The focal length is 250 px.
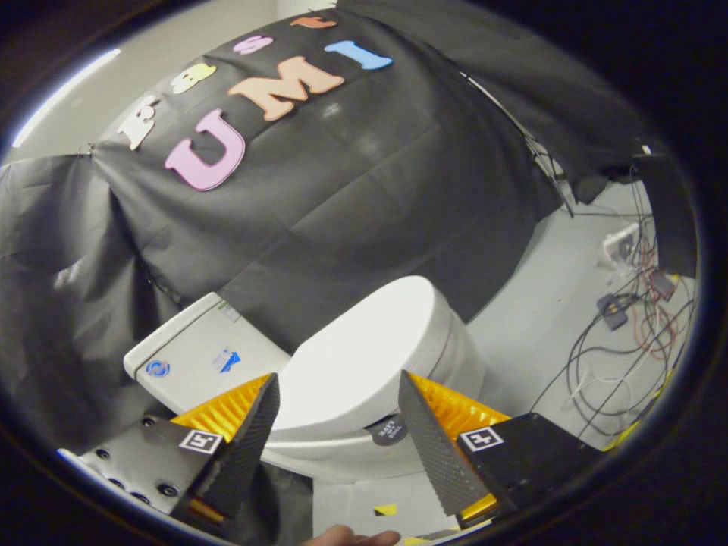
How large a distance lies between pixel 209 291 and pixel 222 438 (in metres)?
0.825

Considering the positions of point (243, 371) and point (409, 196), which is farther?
point (409, 196)

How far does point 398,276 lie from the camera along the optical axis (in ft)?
2.496

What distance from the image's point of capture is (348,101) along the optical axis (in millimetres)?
660

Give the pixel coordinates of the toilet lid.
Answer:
(368, 361)

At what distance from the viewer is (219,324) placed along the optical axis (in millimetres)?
492

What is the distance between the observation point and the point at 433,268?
76.4cm

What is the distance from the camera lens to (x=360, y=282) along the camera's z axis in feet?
2.492

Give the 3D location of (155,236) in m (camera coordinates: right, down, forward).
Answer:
(-0.785, -0.175, 0.693)

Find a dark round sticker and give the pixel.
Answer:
(389, 431)

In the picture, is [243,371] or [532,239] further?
[532,239]

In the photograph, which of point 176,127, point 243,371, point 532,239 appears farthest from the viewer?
point 532,239

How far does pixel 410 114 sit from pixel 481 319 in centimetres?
83.3

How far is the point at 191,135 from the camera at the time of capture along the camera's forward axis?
24.64 inches

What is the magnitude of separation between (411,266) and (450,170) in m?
0.392

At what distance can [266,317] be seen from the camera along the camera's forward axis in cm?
75.9

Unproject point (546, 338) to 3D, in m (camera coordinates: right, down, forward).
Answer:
(0.483, 0.187, 0.500)

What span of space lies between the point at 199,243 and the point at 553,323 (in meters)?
1.137

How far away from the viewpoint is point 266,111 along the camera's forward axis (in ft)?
2.060
